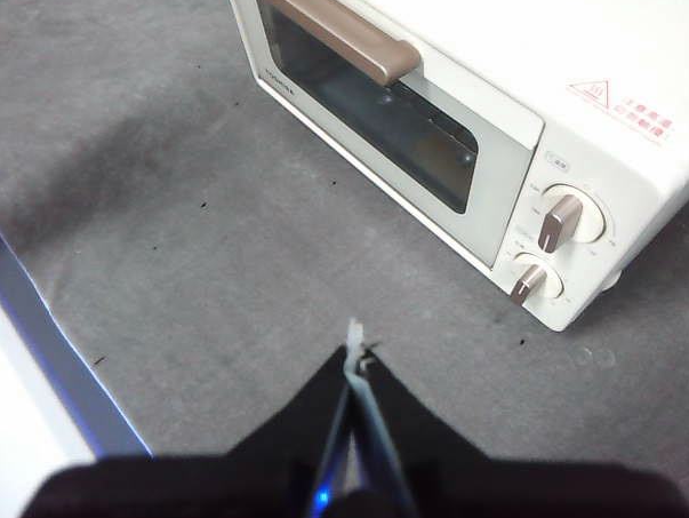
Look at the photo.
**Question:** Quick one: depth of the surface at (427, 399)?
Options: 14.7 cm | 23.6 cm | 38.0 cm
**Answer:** 38.0 cm

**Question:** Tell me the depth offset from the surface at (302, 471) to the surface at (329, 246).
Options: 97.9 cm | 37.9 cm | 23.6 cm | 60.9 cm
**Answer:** 37.9 cm

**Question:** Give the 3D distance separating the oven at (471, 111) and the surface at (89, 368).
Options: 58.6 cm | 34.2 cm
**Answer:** 34.2 cm

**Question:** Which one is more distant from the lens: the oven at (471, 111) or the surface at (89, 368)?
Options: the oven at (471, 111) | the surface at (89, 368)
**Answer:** the surface at (89, 368)

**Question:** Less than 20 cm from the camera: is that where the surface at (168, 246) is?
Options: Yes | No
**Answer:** No

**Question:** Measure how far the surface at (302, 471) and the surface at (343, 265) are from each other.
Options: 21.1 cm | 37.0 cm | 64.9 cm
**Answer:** 37.0 cm

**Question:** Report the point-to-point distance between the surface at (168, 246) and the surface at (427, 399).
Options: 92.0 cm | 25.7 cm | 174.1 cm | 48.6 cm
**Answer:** 25.7 cm

